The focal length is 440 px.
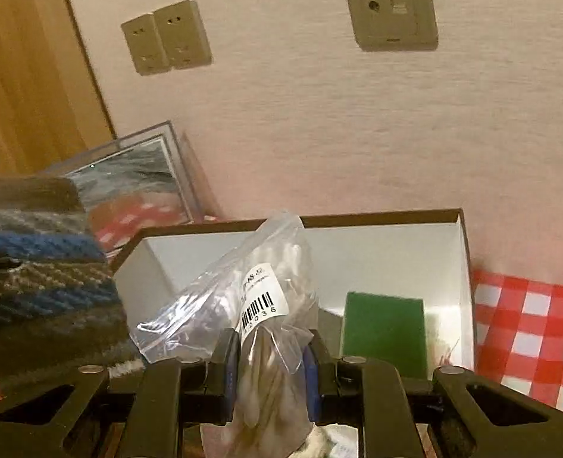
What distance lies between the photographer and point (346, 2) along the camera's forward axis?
0.392 meters

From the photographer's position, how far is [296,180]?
57.1 centimetres

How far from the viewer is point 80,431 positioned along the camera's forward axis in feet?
0.217

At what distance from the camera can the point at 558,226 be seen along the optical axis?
37.8 cm

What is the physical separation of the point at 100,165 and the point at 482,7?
0.535m

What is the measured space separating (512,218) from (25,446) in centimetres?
45.1

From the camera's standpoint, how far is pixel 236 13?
0.475 metres

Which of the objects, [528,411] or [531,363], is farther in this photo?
[531,363]

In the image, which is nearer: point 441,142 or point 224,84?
point 441,142

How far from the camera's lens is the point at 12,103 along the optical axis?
0.601m

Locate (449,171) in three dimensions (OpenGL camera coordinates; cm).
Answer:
(17.1, 5.9, -43.0)

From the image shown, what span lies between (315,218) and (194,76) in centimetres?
29.8

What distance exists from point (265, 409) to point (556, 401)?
1.004 feet

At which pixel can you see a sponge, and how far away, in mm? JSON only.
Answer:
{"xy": [384, 329], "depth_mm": 357}

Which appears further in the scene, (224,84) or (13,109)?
(13,109)

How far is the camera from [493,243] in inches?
17.19

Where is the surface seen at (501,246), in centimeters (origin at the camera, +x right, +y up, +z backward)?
(23.4, -1.8, -43.2)

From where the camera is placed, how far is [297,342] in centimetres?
12.7
